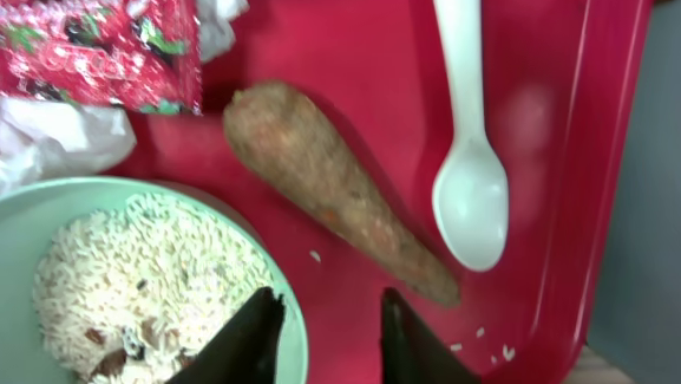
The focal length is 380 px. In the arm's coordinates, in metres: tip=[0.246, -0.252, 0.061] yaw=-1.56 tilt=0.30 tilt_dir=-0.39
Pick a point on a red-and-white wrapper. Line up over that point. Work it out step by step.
Red-and-white wrapper: pixel (83, 28)
Spot straight below the gripper: (310, 222)
Gap right in the image ≈ -0.071 m
Gap up in the image ≈ 0.072 m
Image right, in the arm's axes = (cos(yaw), sin(yaw)) = (cos(-1.56), sin(-1.56)) = (0.011, -1.000)
Image up, in the arm's axes = (-sin(yaw), cos(yaw)) = (1.000, 0.011)
Move = gap right * image right + gap up * image up = -0.071 * (0.011, -1.000) + 0.072 * (1.000, 0.011) = (0.071, 0.072) m
Target = tip + move = (0.246, -0.252) + (0.071, 0.072) = (0.317, -0.180) m
Distance to move = sqrt(0.071^2 + 0.072^2) = 0.101 m
Already lined up (within 0.02 m)? 0.101 >= 0.02, so no
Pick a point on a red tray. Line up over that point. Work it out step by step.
Red tray: pixel (307, 64)
Spot straight below the gripper: (310, 222)
Gap right in the image ≈ -0.001 m
Gap up in the image ≈ 0.065 m
Image right, in the arm's axes = (cos(yaw), sin(yaw)) = (cos(-1.56), sin(-1.56)) = (0.011, -1.000)
Image up, in the arm's axes = (-sin(yaw), cos(yaw)) = (1.000, 0.011)
Move = gap right * image right + gap up * image up = -0.001 * (0.011, -1.000) + 0.065 * (1.000, 0.011) = (0.065, 0.002) m
Target = tip + move = (0.246, -0.252) + (0.065, 0.002) = (0.311, -0.250) m
Distance to move = sqrt(0.065^2 + 0.002^2) = 0.065 m
Already lined up (within 0.02 m)? 0.065 >= 0.02, so no
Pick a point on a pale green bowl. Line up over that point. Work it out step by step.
Pale green bowl: pixel (24, 212)
Spot straight below the gripper: (310, 222)
Gap right in the image ≈ -0.099 m
Gap up in the image ≈ 0.013 m
Image right, in the arm's axes = (cos(yaw), sin(yaw)) = (cos(-1.56), sin(-1.56)) = (0.011, -1.000)
Image up, in the arm's axes = (-sin(yaw), cos(yaw)) = (1.000, 0.011)
Move = gap right * image right + gap up * image up = -0.099 * (0.011, -1.000) + 0.013 * (1.000, 0.011) = (0.012, 0.099) m
Target = tip + move = (0.246, -0.252) + (0.012, 0.099) = (0.258, -0.153) m
Distance to move = sqrt(0.012^2 + 0.099^2) = 0.100 m
Already lined up (within 0.02 m)? 0.100 >= 0.02, so no
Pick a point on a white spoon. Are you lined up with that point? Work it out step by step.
White spoon: pixel (469, 136)
Spot straight below the gripper: (310, 222)
Gap right in the image ≈ 0.061 m
Gap up in the image ≈ 0.038 m
Image right, in the arm's axes = (cos(yaw), sin(yaw)) = (cos(-1.56), sin(-1.56)) = (0.011, -1.000)
Image up, in the arm's axes = (-sin(yaw), cos(yaw)) = (1.000, 0.011)
Move = gap right * image right + gap up * image up = 0.061 * (0.011, -1.000) + 0.038 * (1.000, 0.011) = (0.039, -0.061) m
Target = tip + move = (0.246, -0.252) + (0.039, -0.061) = (0.285, -0.313) m
Distance to move = sqrt(0.039^2 + (-0.061)^2) = 0.072 m
Lined up (within 0.02 m)? 0.072 >= 0.02, so no
